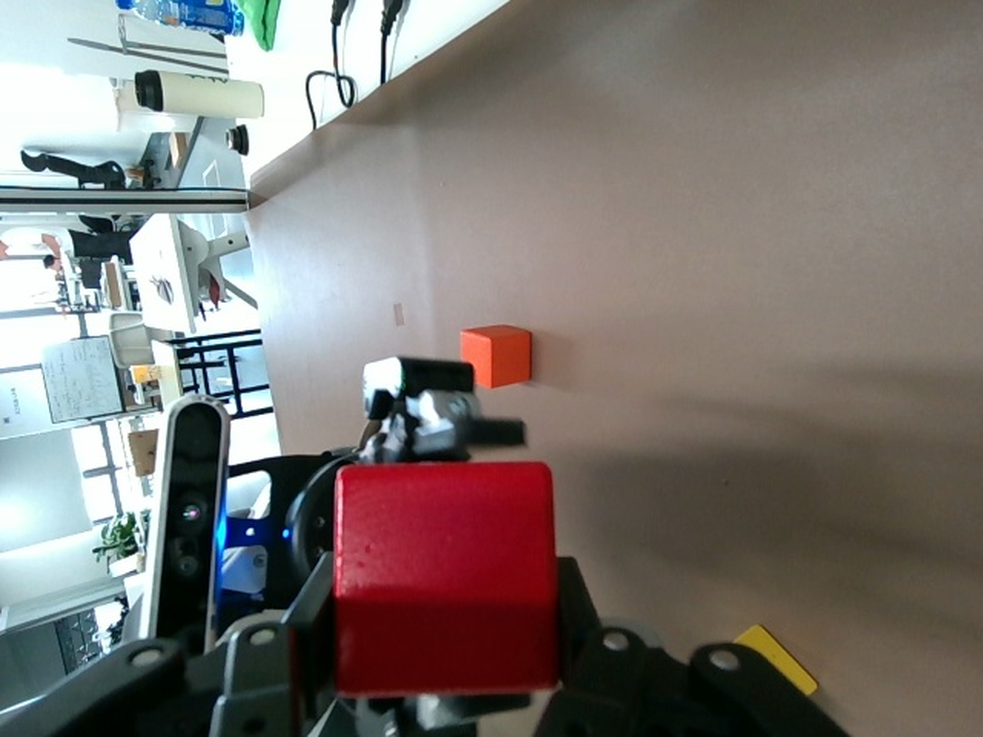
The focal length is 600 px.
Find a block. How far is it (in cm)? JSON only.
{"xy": [444, 575], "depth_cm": 13.7}
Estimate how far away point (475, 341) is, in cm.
56.3
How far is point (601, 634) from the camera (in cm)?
11.6
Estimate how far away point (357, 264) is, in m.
0.869
